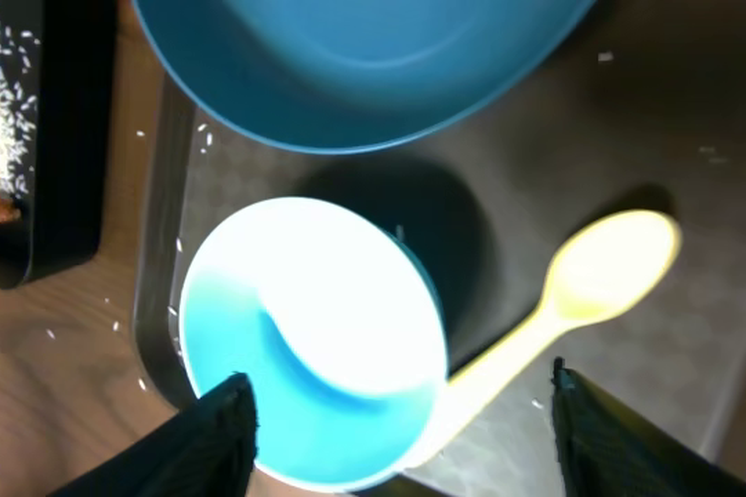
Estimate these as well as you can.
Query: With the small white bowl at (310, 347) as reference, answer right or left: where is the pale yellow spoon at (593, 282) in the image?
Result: right
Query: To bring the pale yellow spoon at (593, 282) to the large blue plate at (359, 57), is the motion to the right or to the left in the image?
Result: left
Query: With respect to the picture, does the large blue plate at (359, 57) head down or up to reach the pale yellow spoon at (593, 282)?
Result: down
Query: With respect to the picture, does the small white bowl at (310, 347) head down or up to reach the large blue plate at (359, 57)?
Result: up
